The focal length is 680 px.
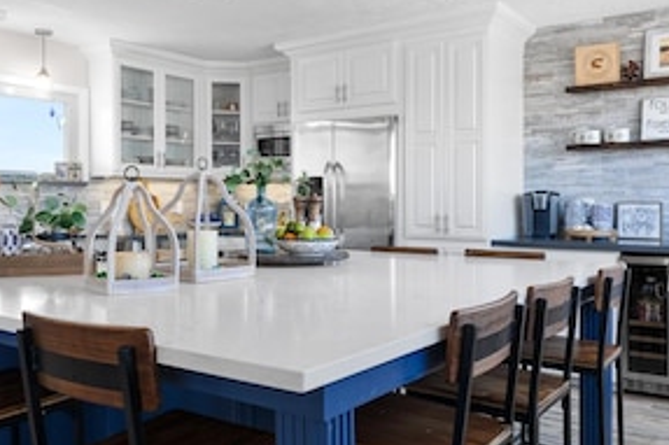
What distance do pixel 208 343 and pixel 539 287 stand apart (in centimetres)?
88

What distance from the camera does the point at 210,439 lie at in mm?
1496

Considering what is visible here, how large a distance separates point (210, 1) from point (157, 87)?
5.53 ft

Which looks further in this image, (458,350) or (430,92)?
(430,92)

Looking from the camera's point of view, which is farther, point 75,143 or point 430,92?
point 75,143

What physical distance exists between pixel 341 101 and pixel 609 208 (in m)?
2.05

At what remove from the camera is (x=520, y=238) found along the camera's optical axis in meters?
4.76

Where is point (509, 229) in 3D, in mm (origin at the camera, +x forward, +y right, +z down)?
(4822, 1243, 51)

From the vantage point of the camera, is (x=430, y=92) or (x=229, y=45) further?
(x=229, y=45)

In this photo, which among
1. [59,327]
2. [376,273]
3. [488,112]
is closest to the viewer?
[59,327]

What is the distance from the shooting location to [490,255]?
3.34 meters

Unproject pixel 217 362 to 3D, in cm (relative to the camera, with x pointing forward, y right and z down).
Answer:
(109, -19, 22)

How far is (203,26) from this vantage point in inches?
196

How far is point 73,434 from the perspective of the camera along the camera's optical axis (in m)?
2.22

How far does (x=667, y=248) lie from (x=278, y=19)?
289 centimetres

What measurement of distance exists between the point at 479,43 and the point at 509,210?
1191 millimetres

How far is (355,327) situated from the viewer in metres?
1.34

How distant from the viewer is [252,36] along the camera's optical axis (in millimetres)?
5195

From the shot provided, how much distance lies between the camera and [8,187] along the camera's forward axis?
16.5 feet

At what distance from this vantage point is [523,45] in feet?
16.3

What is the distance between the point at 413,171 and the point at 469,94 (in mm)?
652

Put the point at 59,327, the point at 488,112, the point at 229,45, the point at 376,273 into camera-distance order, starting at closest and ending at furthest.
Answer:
the point at 59,327
the point at 376,273
the point at 488,112
the point at 229,45

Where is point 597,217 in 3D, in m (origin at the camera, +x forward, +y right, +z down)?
(4.65, 1.80, -0.03)
